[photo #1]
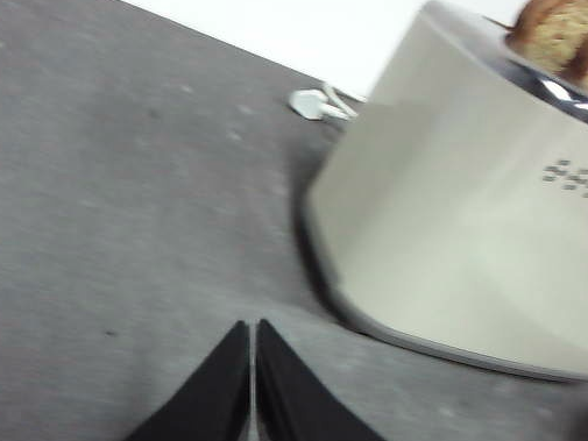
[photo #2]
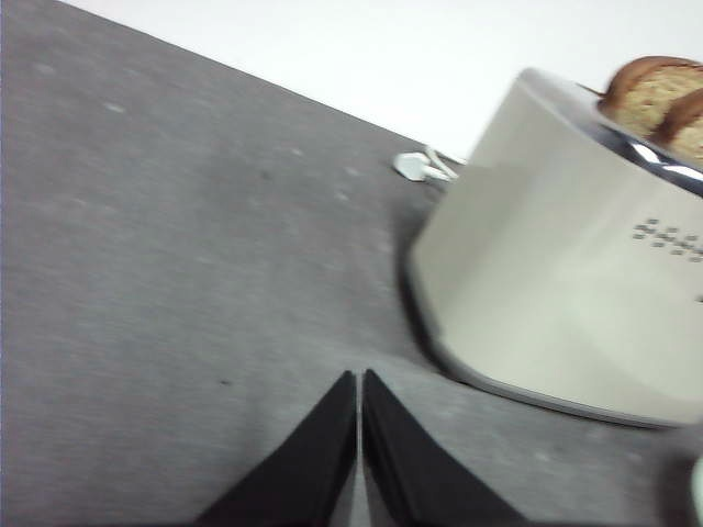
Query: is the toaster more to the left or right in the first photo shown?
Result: right
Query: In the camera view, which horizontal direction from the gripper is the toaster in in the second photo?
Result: right
